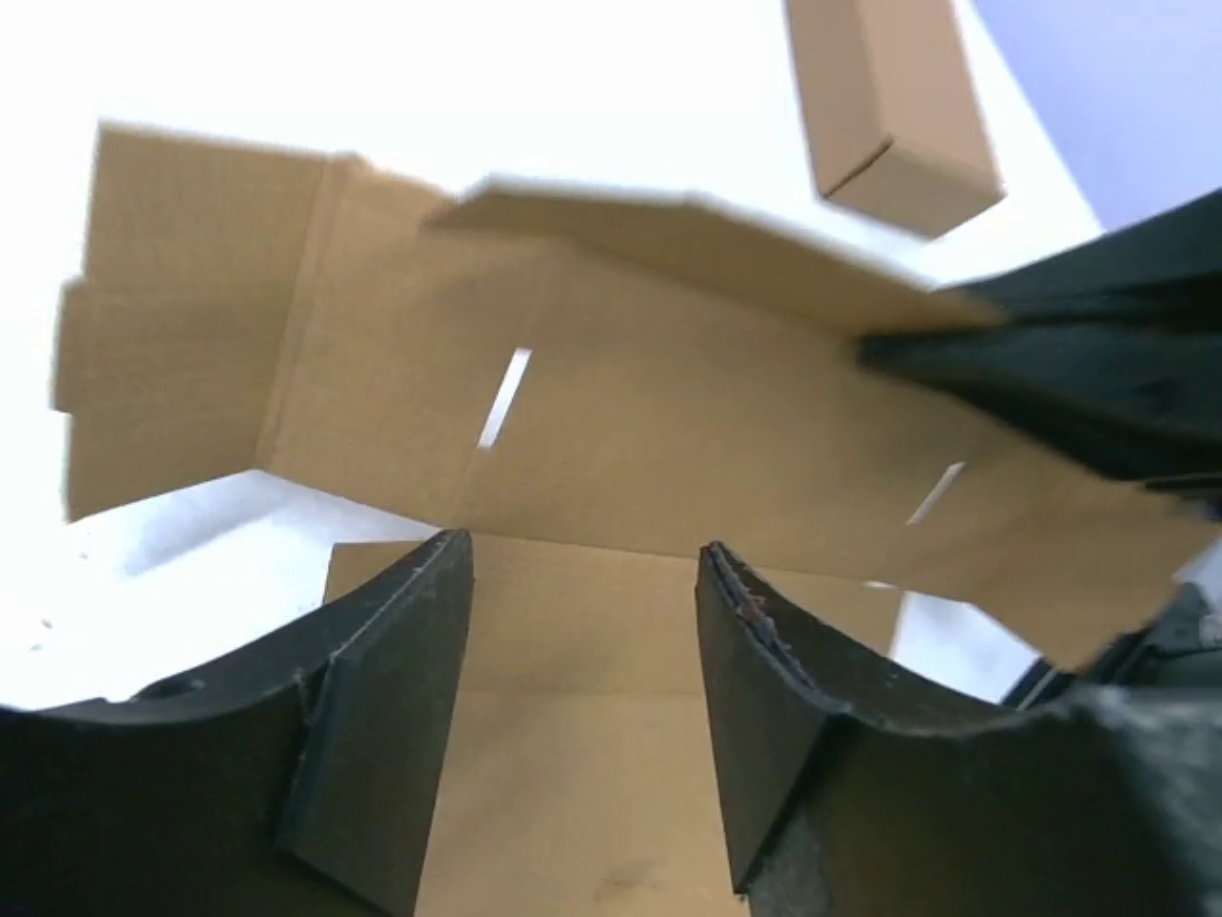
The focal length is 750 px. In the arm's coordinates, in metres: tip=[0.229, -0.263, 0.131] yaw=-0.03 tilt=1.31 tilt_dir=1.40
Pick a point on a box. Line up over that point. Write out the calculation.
Box: at (902, 153)
Spot straight below the gripper: (422, 637)
Gap right in the picture ~ 0.203 m
Gap up in the picture ~ 0.252 m
Picture right, in the arm's axes = (cos(yaw), sin(yaw)) = (cos(-0.03), sin(-0.03)) = (1.000, -0.030)
Picture up, in the arm's axes = (-sin(yaw), cos(yaw)) = (0.030, 1.000)
Move = gap right * picture right + gap up * picture up = 0.203 * (1.000, -0.030) + 0.252 * (0.030, 1.000) = (0.211, 0.246) m
Target = tip + move = (0.229, -0.263) + (0.211, 0.246) = (0.440, -0.017) m
Length of the move = sqrt(0.211**2 + 0.246**2) = 0.324 m
Lined up before moving (within 0.02 m)? 0.324 >= 0.02, so no
